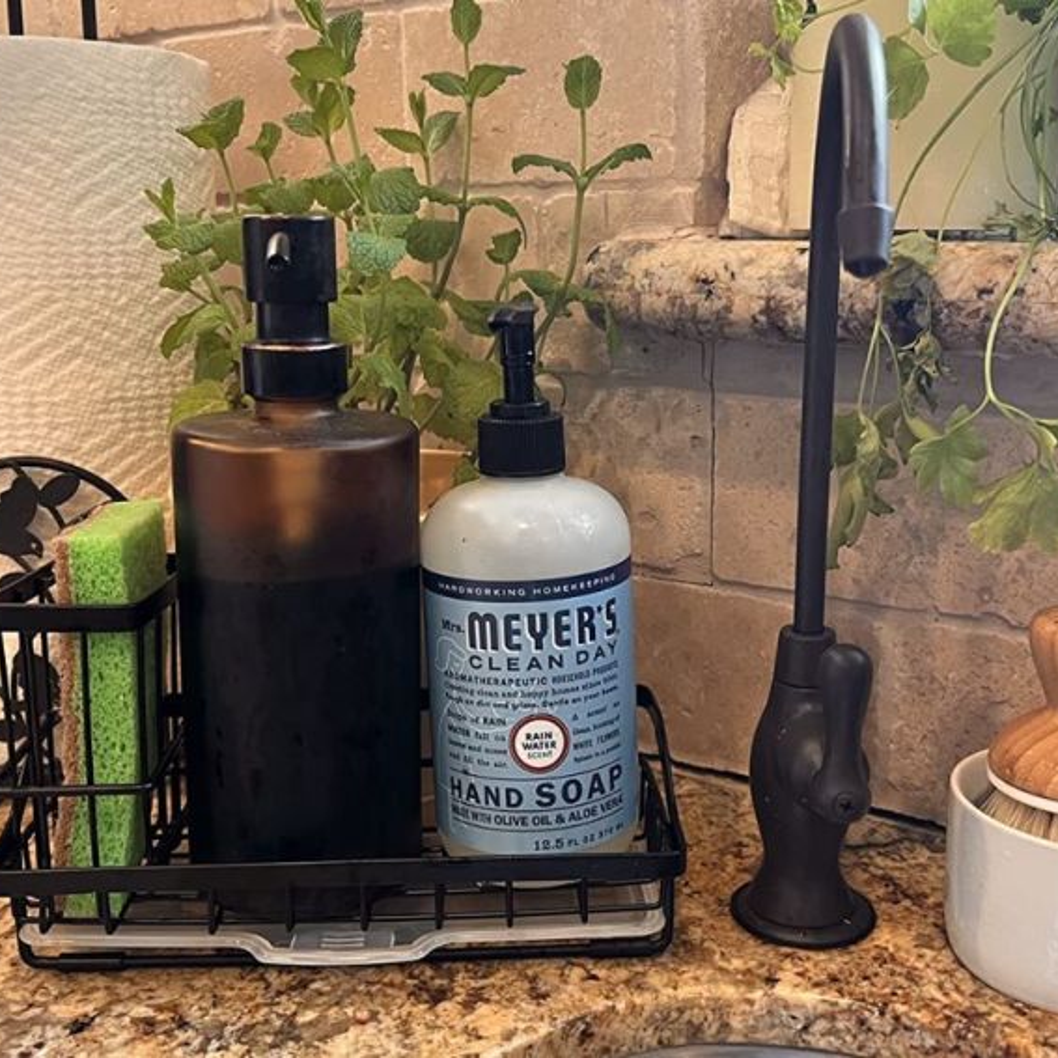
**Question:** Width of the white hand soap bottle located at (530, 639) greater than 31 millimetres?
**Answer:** Yes.

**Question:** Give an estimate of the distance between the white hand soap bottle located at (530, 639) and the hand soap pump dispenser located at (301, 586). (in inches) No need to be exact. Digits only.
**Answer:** 3

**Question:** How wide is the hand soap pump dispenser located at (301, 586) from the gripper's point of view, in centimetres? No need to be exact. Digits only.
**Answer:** 7

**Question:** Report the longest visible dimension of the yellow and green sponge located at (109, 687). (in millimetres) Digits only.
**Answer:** 133

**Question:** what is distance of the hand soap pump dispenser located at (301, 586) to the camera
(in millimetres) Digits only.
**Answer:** 657

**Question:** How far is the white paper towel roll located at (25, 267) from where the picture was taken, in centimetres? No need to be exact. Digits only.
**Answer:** 77

